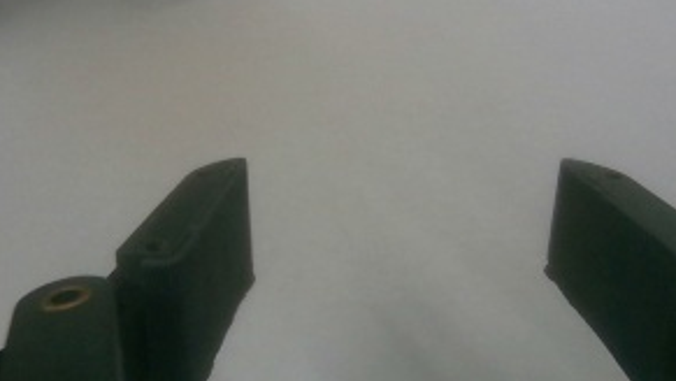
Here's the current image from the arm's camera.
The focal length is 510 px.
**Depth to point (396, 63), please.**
About 24.5cm.

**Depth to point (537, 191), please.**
About 19.4cm.

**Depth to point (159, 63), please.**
About 26.6cm.

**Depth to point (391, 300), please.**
About 17.6cm.

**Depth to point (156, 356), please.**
About 7.1cm.

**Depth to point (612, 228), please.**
About 8.0cm.

